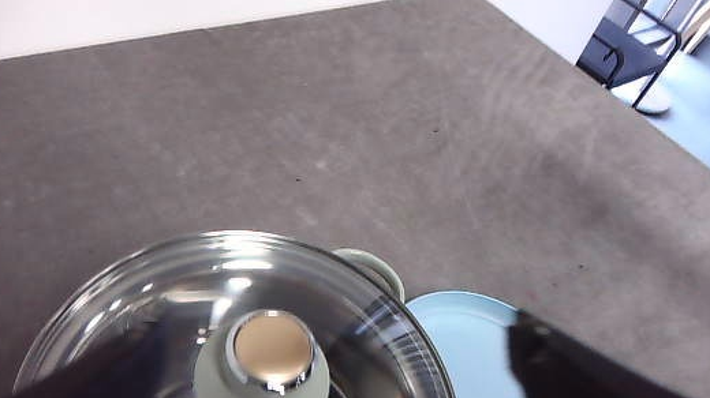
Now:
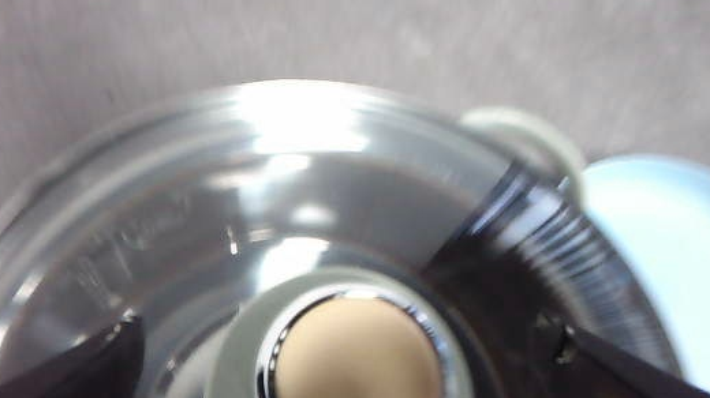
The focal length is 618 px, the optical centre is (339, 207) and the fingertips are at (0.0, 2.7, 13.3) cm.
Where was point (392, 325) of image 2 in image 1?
[288, 326]
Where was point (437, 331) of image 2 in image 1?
[309, 331]
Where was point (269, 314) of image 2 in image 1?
[228, 325]
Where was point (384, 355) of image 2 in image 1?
[284, 337]
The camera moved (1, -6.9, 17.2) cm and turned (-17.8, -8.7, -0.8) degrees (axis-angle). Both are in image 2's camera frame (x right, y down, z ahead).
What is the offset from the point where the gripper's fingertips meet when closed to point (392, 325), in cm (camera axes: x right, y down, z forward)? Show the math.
Same point in image 1: (288, 326)
Lens distortion: small
With the camera's turn undone = (288, 326) rotated by (17.8, 8.7, 0.8) degrees = (383, 132)
Parallax in y = 132 - 325 = -193 px
Pixels from centre = 132 - 207 = -75 px
Depth = (focal length × move down - pixels from centre × move ahead) / parallax = (618 × (-6.9) - (-75) × 17.2) / (-193) = (-4264.2 - (-1290)) / (-193) = -2974.2 / (-193) = 15.4 cm
Right of the camera = (x - centre x) × depth / focal length = (392 - 339) × 15.4 / 618 = 1.3 cm
Down from the camera = (y - centre y) × depth / focal length = (325 - 207) × 15.4 / 618 = 2.9 cm
From the fingertips = (right, down, depth) - fingertips = (1.3, 2.9, 15.4) - (0.0, 2.7, 13.3) = (1.3, 0.2, 2.1) cm
Is that point where the fingertips would close? no
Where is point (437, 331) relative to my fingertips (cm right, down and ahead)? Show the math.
Same point in image 1: (309, 331)
Lens distortion: small
With the camera's turn undone = (309, 331) rotated by (17.8, 8.7, 0.8) degrees = (403, 137)
Parallax in y = 137 - 331 = -194 px
Pixels from centre = 137 - 207 = -70 px
Depth = (focal length × move down - pixels from centre × move ahead) / parallax = (618 × (-6.9) - (-70) × 17.2) / (-194) = (-4264.2 - (-1204)) / (-194) = -3060.2 / (-194) = 15.8 cm
Right of the camera = (x - centre x) × depth / focal length = (437 - 339) × 15.8 / 618 = 2.5 cm
Down from the camera = (y - centre y) × depth / focal length = (331 - 207) × 15.8 / 618 = 3.2 cm
From the fingertips = (right, down, depth) - fingertips = (2.5, 3.2, 15.8) - (0.0, 2.7, 13.3) = (2.5, 0.5, 2.5) cm
Is that point where the fingertips would close? no
